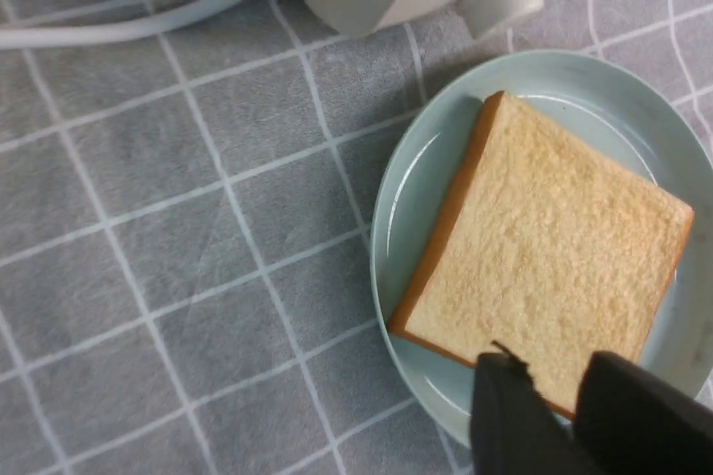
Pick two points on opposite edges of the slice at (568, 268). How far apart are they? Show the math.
Actual size ≈ 10.8 cm
Edges: (439, 212), (658, 307)
Size in pixels = √((658 − 439)² + (307 − 212)²) = 239 px
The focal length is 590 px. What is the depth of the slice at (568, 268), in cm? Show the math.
Depth = focal length × actual size / size in pixels = 590 × 10.8 / 239 = 26.7 cm
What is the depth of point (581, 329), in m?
0.249
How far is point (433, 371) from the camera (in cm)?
25.2
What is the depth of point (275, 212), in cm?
22.9
